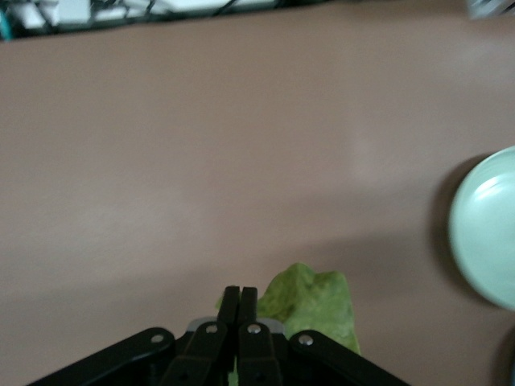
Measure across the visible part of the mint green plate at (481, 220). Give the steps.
True size ≈ 16.6 cm
Edges: (482, 162), (482, 294)
Size in the image = 294 − 162 = 132 px
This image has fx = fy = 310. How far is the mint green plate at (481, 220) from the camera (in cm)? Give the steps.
Depth = focal length × true size ÷ size in the image = 310 × 16.6 ÷ 132 = 39.0 cm
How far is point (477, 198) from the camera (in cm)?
39.5
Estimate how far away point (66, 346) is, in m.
0.36
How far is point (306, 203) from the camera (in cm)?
39.2
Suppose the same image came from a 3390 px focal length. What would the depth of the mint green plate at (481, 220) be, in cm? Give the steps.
Depth = focal length × true size ÷ size in the image = 3390 × 16.6 ÷ 132 = 426.3 cm
